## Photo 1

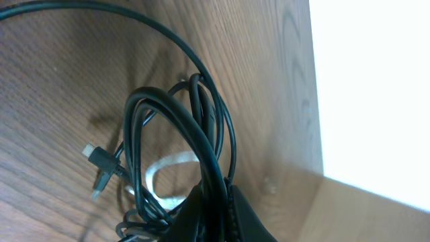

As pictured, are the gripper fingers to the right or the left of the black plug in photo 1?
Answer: Right.
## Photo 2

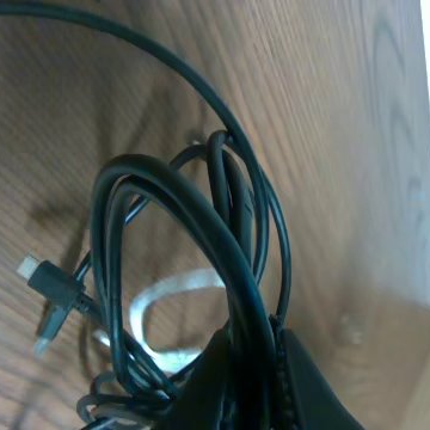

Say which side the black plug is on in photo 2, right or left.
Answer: Left.
